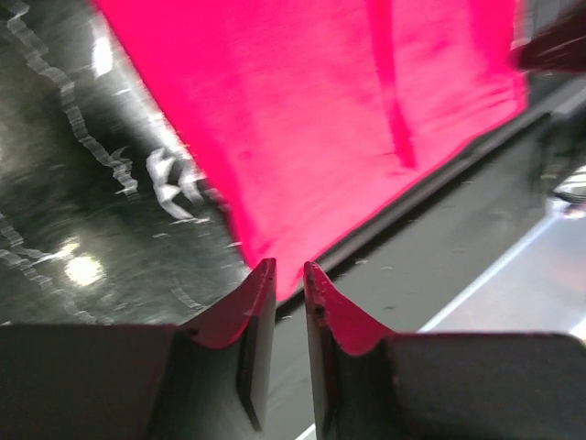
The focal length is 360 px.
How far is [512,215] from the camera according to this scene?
0.327m

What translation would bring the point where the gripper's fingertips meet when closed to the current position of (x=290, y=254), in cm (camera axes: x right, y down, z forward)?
(0.0, -0.2, 5.0)

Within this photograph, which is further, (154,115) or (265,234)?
(265,234)

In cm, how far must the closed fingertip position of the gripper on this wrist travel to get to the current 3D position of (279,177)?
5.0

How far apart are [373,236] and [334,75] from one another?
116 millimetres

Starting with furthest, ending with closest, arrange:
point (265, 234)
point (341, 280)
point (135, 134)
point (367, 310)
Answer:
point (367, 310) → point (341, 280) → point (265, 234) → point (135, 134)

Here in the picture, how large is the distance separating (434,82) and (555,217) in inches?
11.12

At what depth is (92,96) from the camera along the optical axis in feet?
0.413

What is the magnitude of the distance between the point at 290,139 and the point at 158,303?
102mm

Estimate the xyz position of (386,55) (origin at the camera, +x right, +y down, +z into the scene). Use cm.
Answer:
(4.6, -8.4, 17.8)

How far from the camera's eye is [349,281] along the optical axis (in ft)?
0.796

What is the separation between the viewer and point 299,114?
16.8 cm

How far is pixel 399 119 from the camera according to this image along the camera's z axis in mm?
200

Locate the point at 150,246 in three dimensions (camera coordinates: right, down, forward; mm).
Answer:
(-64, 10, 160)

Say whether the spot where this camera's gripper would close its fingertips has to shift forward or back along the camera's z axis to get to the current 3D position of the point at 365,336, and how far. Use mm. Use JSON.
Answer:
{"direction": "back", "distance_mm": 76}

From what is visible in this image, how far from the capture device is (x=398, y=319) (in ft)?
0.958

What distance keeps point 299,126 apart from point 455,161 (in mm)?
148

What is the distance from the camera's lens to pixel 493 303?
388mm

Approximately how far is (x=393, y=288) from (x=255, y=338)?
20.4 cm

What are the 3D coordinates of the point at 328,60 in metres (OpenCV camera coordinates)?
(0.016, -0.075, 0.164)

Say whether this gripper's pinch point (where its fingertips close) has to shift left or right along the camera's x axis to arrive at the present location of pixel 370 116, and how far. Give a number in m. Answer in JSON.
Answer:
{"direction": "right", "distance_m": 0.042}

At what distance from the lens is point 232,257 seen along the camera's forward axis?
185 mm

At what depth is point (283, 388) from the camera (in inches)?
9.80

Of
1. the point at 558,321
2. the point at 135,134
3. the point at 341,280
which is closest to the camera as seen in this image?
the point at 135,134

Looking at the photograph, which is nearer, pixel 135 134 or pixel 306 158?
pixel 135 134

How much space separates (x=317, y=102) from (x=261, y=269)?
8.8 centimetres

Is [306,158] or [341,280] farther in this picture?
[341,280]
